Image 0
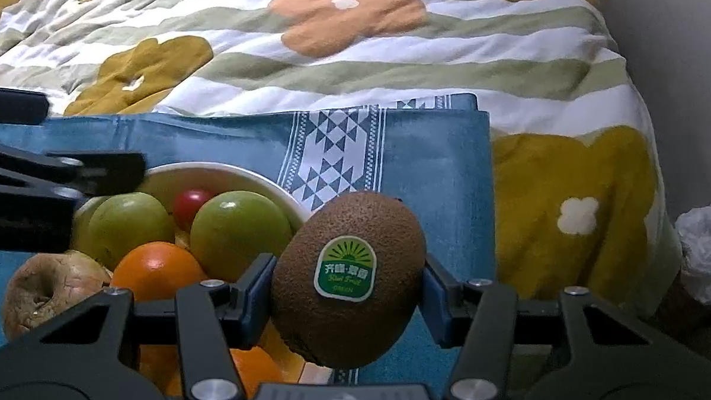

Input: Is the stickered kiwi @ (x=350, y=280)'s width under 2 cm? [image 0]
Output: Nope.
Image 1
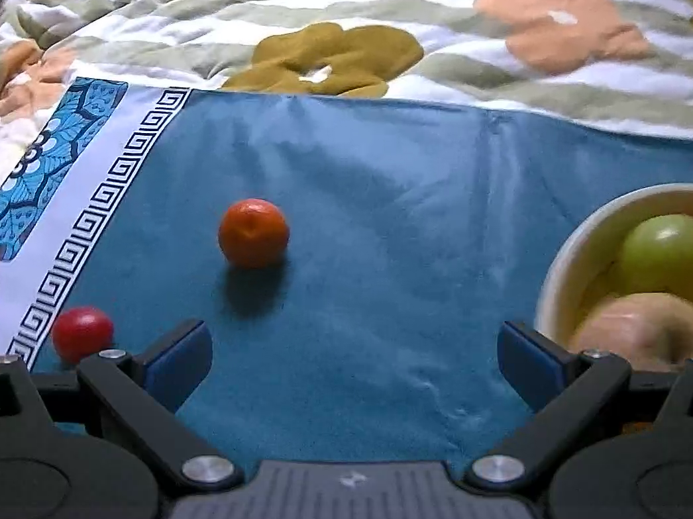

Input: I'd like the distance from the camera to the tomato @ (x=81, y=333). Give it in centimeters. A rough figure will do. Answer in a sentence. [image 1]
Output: I'd say 22 cm.
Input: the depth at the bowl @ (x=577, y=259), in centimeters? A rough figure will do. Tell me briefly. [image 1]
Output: 21 cm.
